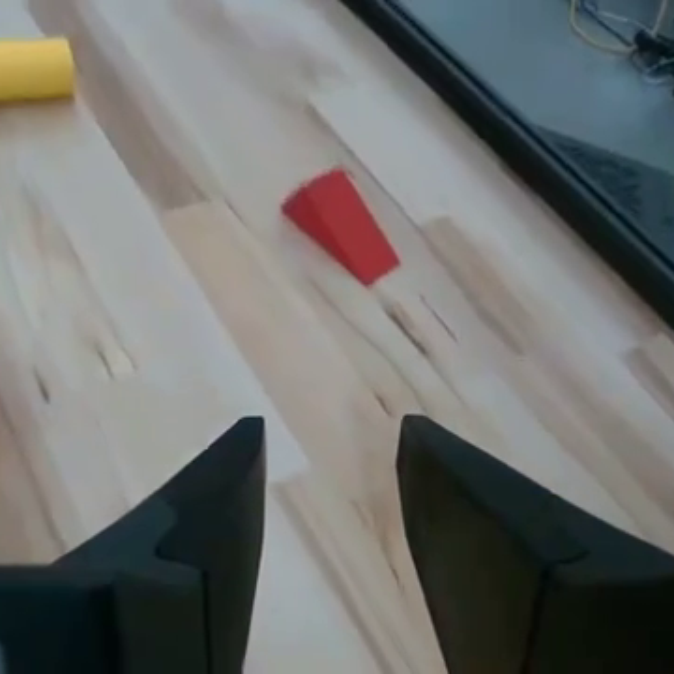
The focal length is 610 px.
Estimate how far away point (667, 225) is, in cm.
85.1
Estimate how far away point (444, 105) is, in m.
0.409
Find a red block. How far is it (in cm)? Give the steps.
Position in the image: (328, 212)
Edges: (308, 182), (373, 280)
Apparent size = √((373 - 308)² + (280 - 182)²) = 118 px
True size ≈ 5.9 cm
Depth = focal length × true size / apparent size = 610 × 5.9 / 118 = 30.5 cm
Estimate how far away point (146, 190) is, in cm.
31.3
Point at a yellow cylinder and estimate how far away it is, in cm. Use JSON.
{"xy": [12, 68], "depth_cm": 31.2}
